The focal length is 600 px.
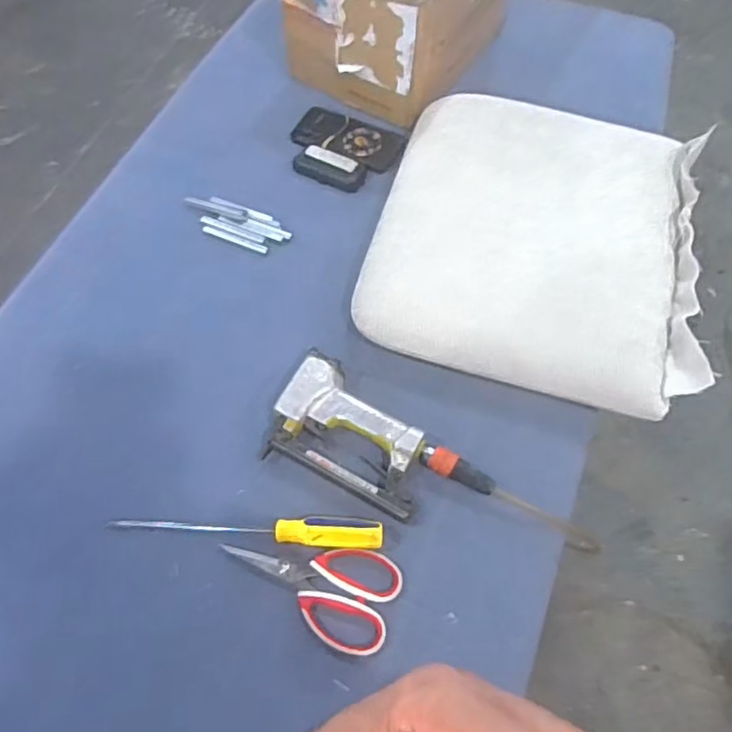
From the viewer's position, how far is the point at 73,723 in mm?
539

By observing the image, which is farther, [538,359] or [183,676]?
[538,359]

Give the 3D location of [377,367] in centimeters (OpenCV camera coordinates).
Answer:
(1.0, 0.4, 74.0)

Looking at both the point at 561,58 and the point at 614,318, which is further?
the point at 561,58

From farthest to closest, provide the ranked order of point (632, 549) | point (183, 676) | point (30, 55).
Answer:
point (30, 55)
point (632, 549)
point (183, 676)

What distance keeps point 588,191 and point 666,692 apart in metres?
1.017

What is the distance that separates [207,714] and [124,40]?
2374 millimetres

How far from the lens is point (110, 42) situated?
7.217 ft

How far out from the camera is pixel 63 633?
22.46 inches

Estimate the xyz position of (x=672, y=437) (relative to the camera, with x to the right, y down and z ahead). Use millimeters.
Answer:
(699, 169, 1418)

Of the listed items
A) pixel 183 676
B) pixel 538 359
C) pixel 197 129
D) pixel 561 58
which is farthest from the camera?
pixel 561 58

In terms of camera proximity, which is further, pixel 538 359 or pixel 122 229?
pixel 122 229

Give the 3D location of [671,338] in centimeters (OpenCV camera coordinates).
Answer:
(35.2, -3.0, 72.0)

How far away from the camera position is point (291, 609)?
0.598 meters

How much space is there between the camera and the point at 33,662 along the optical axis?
0.554m

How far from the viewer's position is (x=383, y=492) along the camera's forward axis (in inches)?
25.47

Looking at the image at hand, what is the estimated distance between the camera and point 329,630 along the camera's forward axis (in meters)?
0.587

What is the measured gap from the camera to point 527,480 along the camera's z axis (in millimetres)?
686

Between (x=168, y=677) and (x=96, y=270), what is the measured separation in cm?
51.6

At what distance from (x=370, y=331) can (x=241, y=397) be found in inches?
6.88

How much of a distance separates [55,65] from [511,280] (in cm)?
217.4

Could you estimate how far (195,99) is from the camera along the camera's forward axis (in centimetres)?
95.8

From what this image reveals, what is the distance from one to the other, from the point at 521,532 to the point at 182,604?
36.7 centimetres
